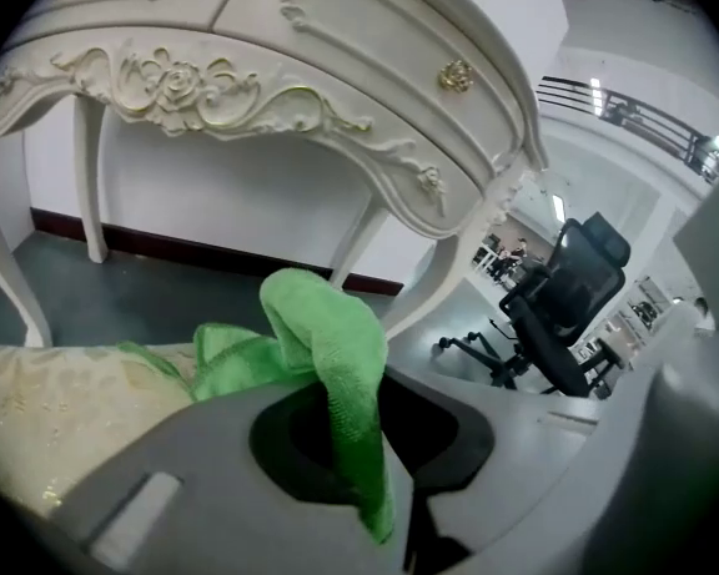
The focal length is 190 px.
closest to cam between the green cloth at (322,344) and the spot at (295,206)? The green cloth at (322,344)
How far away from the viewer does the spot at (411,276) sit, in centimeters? 109.2 centimeters
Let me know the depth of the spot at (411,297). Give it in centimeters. 43.5 centimeters
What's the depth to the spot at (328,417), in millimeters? 85 millimeters
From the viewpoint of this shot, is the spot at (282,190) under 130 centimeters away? Yep
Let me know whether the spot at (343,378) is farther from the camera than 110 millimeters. Nope
